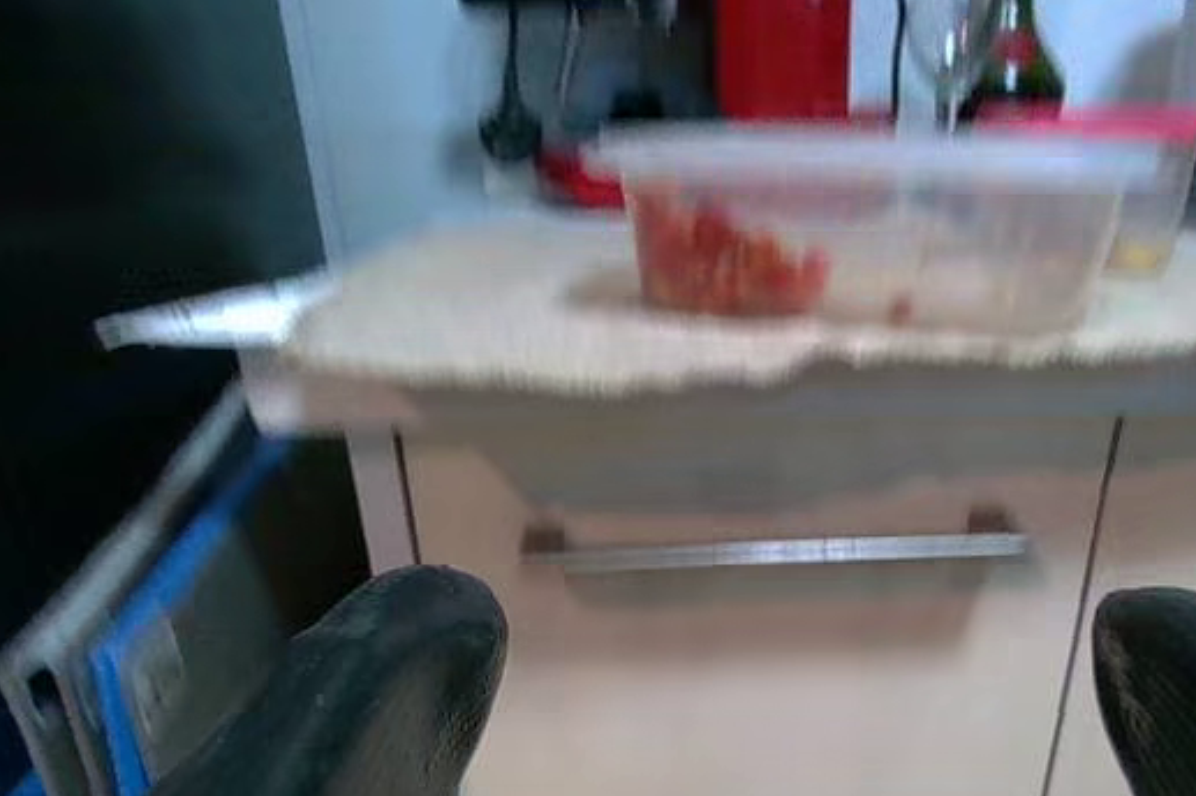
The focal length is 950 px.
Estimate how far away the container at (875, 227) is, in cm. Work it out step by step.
True size ≈ 16.1 cm
Edges: (629, 214), (1112, 240)
Size in the image = √((1112 - 629)² + (240 - 214)²) = 484 px
Depth = focal length × true size / size in the image = 950 × 16.1 / 484 = 31.6 cm
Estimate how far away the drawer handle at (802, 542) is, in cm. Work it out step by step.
True size ≈ 20.9 cm
Edges: (521, 550), (1023, 536)
Size in the image = √((1023 - 521)² + (550 - 536)²) = 502 px
Depth = focal length × true size / size in the image = 950 × 20.9 / 502 = 39.6 cm
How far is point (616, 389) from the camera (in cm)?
30.1
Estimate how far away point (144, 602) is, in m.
0.328
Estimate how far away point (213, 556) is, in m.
0.373
